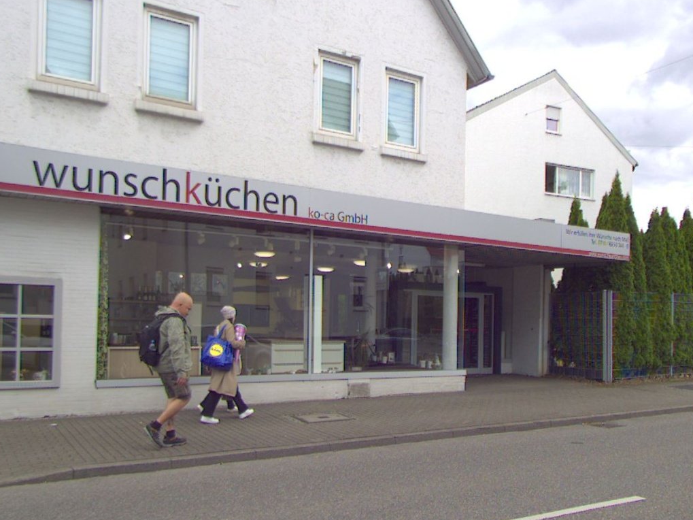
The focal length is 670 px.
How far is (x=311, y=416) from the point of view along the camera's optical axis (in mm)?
9639

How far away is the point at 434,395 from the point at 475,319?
21.0 ft

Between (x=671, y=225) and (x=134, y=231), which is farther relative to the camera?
(x=671, y=225)

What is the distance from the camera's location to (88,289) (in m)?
9.81

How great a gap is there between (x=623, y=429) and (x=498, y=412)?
1875 mm

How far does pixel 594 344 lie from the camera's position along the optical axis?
16176mm

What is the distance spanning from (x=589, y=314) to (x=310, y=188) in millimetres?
8727

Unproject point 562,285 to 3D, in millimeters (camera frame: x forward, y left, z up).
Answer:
(17240, -5615, -637)

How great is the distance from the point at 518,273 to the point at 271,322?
7.64 meters

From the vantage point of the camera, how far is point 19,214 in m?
9.45

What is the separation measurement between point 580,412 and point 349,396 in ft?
12.7

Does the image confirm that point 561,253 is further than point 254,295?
No

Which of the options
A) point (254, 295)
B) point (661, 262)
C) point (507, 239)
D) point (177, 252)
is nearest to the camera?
point (507, 239)

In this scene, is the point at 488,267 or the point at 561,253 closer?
the point at 561,253

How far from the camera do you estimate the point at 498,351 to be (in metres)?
18.5

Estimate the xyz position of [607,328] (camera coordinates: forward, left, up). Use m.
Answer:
(15.95, -6.30, -1.59)

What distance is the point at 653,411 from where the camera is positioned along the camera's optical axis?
11.5m

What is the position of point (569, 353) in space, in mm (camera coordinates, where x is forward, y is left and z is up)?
(16680, -5643, -2276)

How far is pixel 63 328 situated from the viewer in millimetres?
9626

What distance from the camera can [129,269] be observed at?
13820 mm

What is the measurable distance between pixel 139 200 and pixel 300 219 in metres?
2.62

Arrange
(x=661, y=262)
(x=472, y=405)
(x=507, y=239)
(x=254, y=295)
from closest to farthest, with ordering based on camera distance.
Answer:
(x=472, y=405)
(x=507, y=239)
(x=661, y=262)
(x=254, y=295)

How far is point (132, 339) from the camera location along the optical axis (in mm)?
7557
